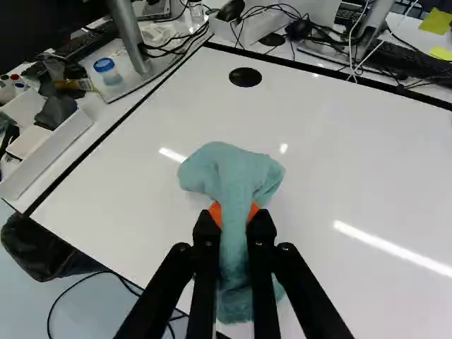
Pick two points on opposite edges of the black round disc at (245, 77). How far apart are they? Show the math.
Actual size: about 8.7 cm
Edge pixels: (229, 77), (261, 77)
Size in pixels = 261 - 229 = 32 px
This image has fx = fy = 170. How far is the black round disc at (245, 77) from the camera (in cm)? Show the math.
Depth = focal length * actual size / size in pixels = 170 * 8.7 / 32 = 46.2 cm
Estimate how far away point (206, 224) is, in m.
0.128
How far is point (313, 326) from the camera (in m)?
0.085
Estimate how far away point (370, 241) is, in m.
0.253
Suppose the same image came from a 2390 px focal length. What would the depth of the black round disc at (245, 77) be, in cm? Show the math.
Depth = focal length * actual size / size in pixels = 2390 * 8.7 / 32 = 649.8 cm
